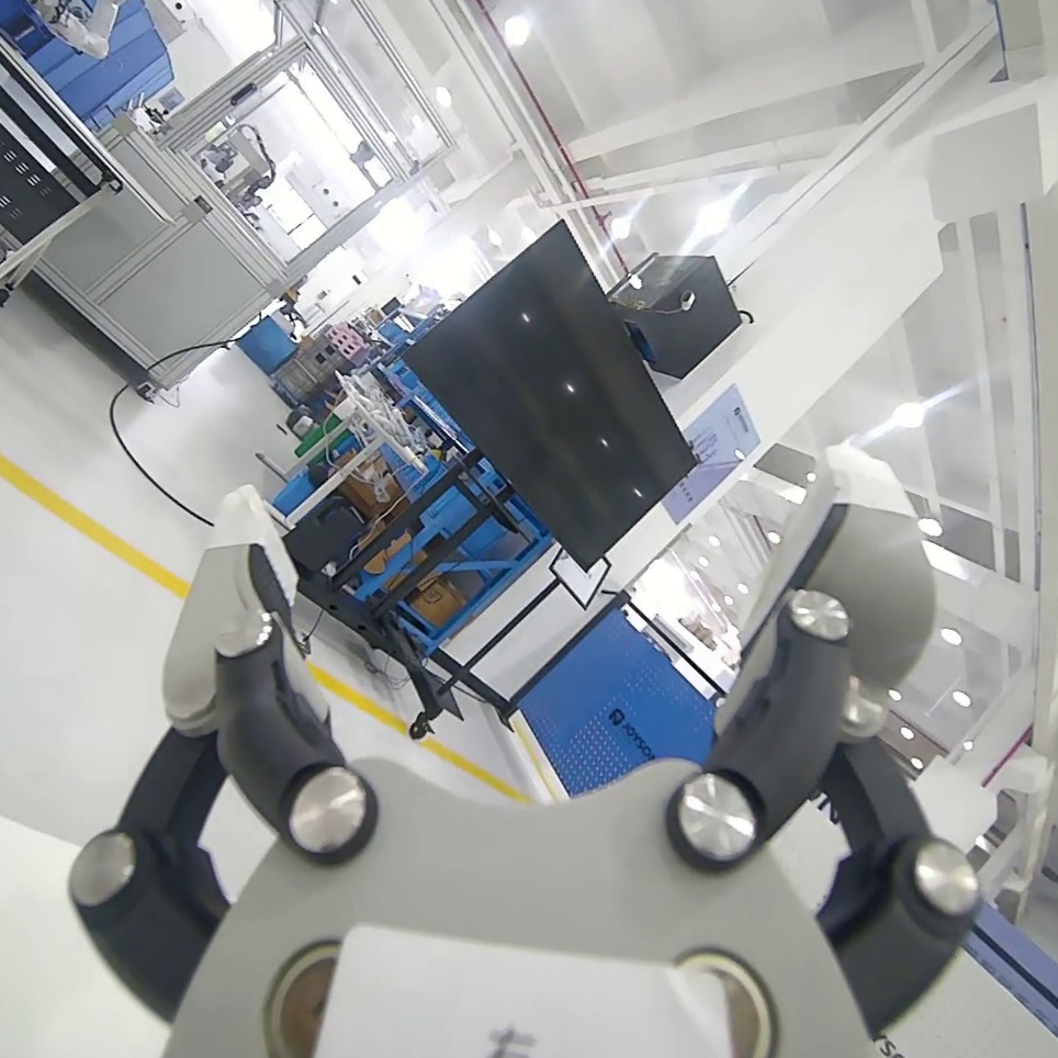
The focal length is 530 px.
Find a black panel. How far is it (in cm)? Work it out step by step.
Location: (553, 397)
Edges: (491, 464), (635, 344)
Apparent span = sqrt((635 - 491)**2 + (464 - 344)**2) = 187 px
True span ~ 80.2 cm
Depth = focal length * true span / apparent span = 530 * 80.2 / 187 = 227.3 cm
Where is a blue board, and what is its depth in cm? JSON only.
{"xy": [630, 716], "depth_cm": 303.1}
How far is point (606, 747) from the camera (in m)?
2.981
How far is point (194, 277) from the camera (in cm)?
232.0
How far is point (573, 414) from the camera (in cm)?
227.9
